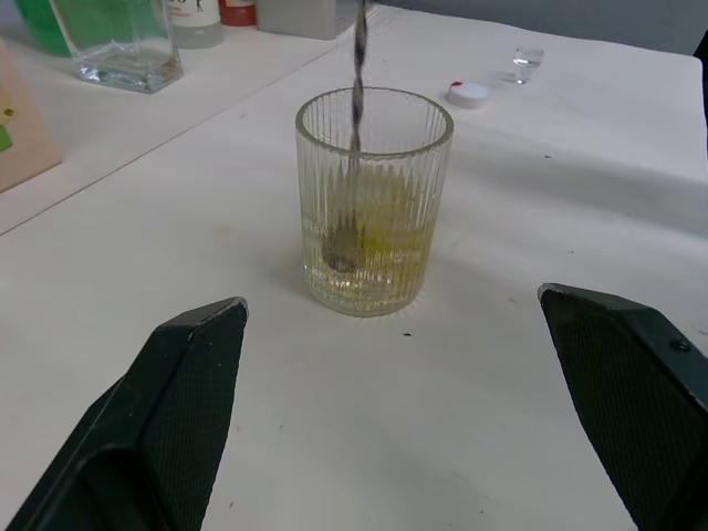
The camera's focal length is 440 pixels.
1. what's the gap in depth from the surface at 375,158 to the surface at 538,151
Seen from the camera, the surface at 538,151 lies further off than the surface at 375,158 by about 180mm.
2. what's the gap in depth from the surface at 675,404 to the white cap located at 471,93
Seen from the camera, the white cap located at 471,93 lies further off than the surface at 675,404 by about 345mm.
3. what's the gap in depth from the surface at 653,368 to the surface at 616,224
Seen from the camera, the surface at 616,224 lies further off than the surface at 653,368 by about 218mm.
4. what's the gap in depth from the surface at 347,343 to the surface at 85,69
Seen from the camera, the surface at 85,69 lies further off than the surface at 347,343 by about 199mm.
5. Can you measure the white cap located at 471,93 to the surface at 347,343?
The Euclidean distance from the white cap located at 471,93 to the surface at 347,343 measures 299mm.
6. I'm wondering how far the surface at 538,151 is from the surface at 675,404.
The real-world distance between the surface at 675,404 and the surface at 538,151 is approximately 326mm.
